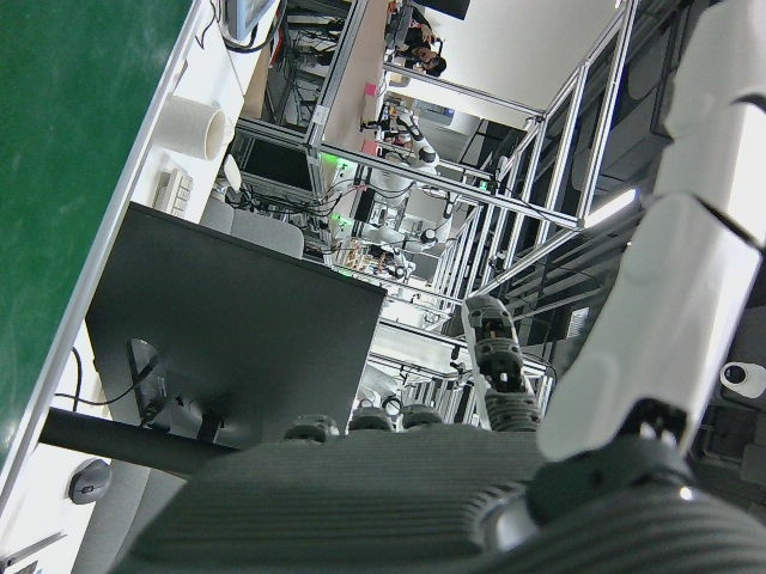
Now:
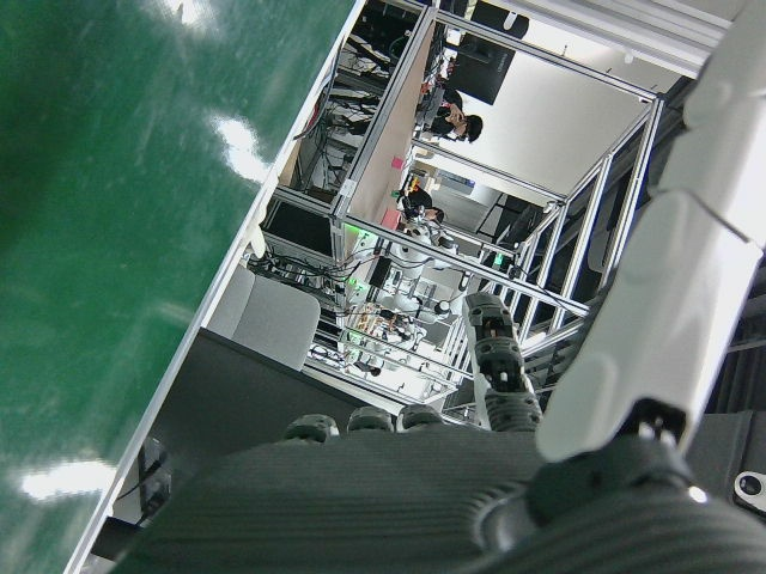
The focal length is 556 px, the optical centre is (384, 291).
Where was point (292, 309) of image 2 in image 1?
[275, 240]
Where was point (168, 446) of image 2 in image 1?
[157, 349]
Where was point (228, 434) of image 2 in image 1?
[212, 325]
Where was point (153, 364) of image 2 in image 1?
[102, 168]
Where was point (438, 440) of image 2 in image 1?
on the gripper
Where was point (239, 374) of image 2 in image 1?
[215, 260]
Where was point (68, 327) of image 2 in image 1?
out of view
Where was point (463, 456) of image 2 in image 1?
on the gripper
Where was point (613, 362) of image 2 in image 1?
on the gripper
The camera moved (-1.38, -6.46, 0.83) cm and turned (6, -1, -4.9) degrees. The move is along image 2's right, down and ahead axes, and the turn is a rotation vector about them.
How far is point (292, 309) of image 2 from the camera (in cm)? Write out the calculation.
Same point in image 1: (275, 240)
Lens distortion: small
Corrected for the turn = (275, 240) rotated by (-6, 1, 4.9) degrees = (288, 290)
Parallax in y = 290 - 309 = -19 px
Pixels from centre = 290 - 291 = -1 px
Depth = (focal length · move down - pixels from centre · move ahead) / parallax = (556 · (-6.46) - (-1) · 0.83) / (-19) = (-3591.76 - (-0.83)) / (-19) = -3590.93 / (-19) = 189.0 cm
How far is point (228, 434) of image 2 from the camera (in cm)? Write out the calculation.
Same point in image 1: (212, 325)
Lens distortion: small
Corrected for the turn = (212, 325) rotated by (-6, 1, 4.9) degrees = (216, 369)
Parallax in y = 369 - 434 = -65 px
Pixels from centre = 369 - 291 = 78 px
Depth = (focal length · move down - pixels from centre · move ahead) / parallax = (556 · (-6.46) - 78 · 0.83) / (-65) = (-3591.76 - 64.74) / (-65) = -3656.5 / (-65) = 56.3 cm
